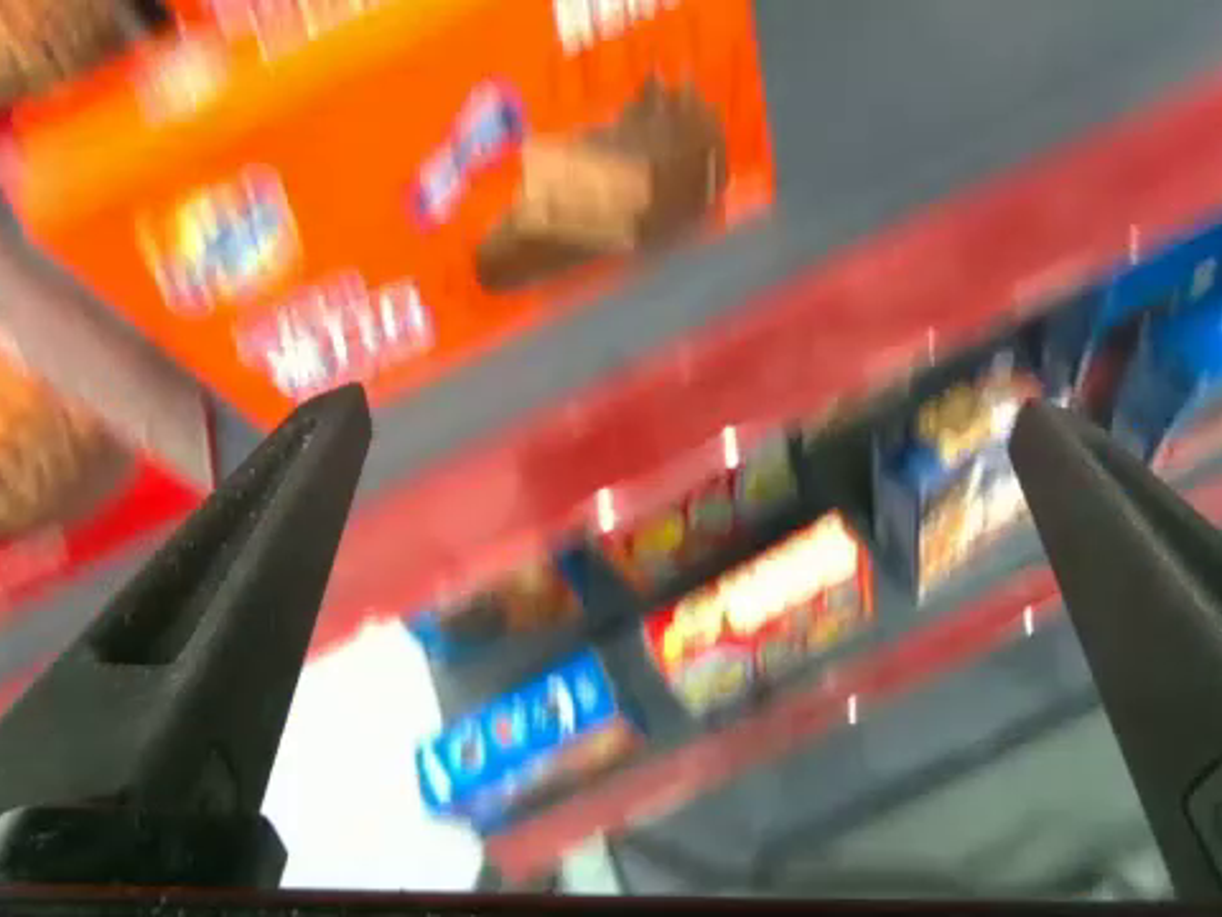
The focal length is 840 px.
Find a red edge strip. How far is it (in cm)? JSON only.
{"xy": [910, 296], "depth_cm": 28.1}
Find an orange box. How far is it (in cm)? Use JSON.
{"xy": [337, 182], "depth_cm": 21.3}
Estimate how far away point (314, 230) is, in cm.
22.3
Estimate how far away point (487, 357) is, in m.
0.281
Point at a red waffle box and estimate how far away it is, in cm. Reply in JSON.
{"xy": [8, 449], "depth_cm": 23.1}
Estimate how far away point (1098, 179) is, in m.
0.277
